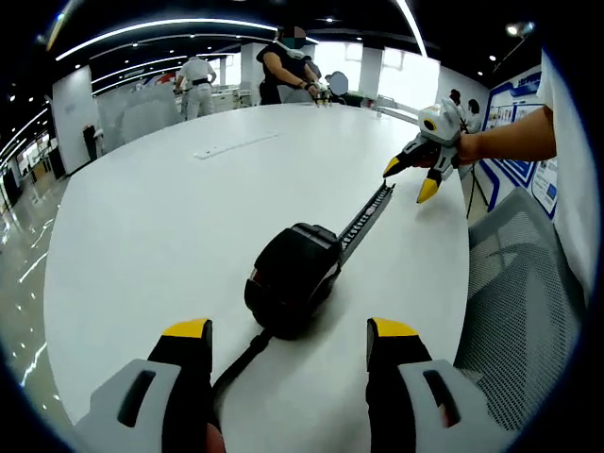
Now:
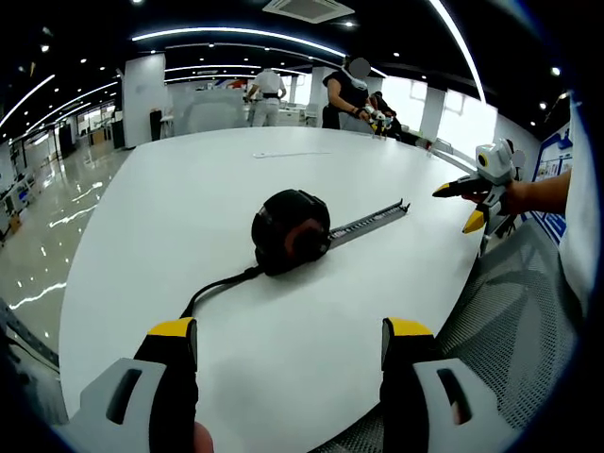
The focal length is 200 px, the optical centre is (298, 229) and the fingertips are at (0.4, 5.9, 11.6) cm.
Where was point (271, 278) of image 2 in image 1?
[286, 342]
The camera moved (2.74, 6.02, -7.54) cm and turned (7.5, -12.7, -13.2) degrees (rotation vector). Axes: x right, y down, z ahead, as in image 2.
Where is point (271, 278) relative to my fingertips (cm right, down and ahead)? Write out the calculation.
Match in image 1: (286, 342)
Lens distortion: too large to triangulate
Estimated depth ≈ 21.9 cm
Right of the camera ≈ -3.1 cm
Down from the camera ≈ 5.6 cm
From the fingertips = (right, down, depth) - fingertips = (-3.1, 5.6, 21.9) - (0.4, 5.9, 11.6) = (-3.5, -0.3, 10.3) cm
Between the fingers? no
